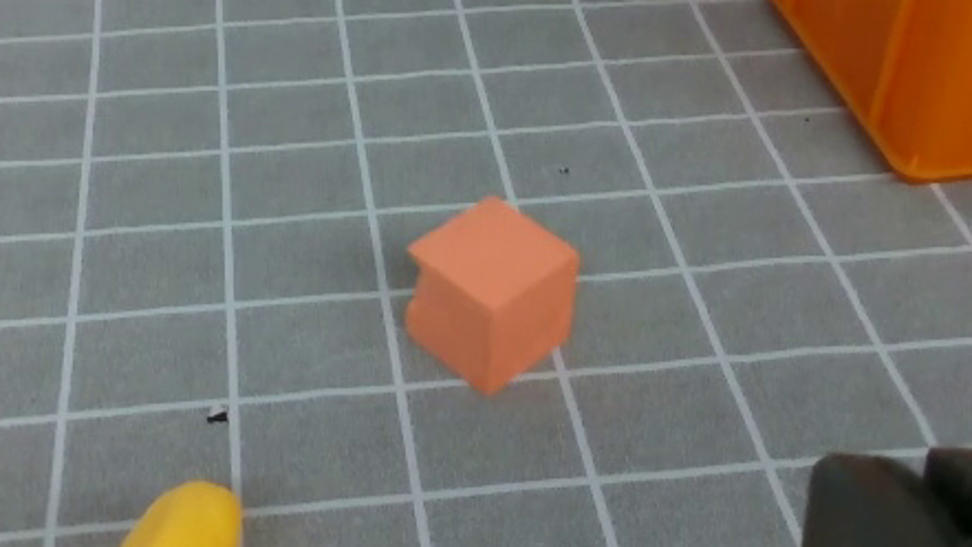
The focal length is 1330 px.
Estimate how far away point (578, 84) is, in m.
0.524
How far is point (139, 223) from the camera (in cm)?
45.9
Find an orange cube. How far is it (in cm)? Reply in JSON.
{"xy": [494, 294], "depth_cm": 38.0}
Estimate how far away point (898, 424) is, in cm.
39.2
